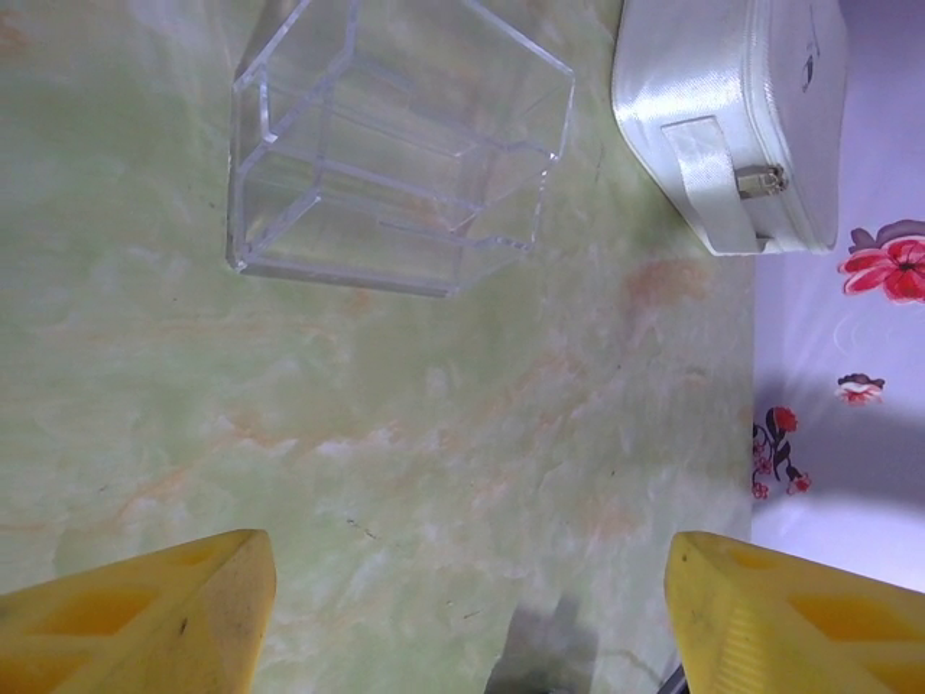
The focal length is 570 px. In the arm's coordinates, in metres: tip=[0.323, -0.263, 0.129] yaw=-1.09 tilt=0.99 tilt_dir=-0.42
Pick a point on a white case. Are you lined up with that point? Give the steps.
White case: at (730, 86)
Going straight down, the gripper lands at: (178, 449)
Gap right in the picture ≈ 0.266 m
Gap up in the picture ≈ 0.187 m
Picture right, in the arm's axes = (cos(yaw), sin(yaw)) = (cos(-1.09), sin(-1.09)) = (0.462, -0.887)
Picture up, in the arm's axes = (-sin(yaw), cos(yaw)) = (0.887, 0.462)
Move = gap right * picture right + gap up * picture up = 0.266 * (0.462, -0.887) + 0.187 * (0.887, 0.462) = (0.289, -0.150) m
Goal = tip + move = (0.323, -0.263) + (0.289, -0.150) = (0.612, -0.413) m
Distance to move = sqrt(0.289^2 + (-0.150)^2) = 0.326 m
Lined up (within 0.02 m)? 0.326 >= 0.02, so no
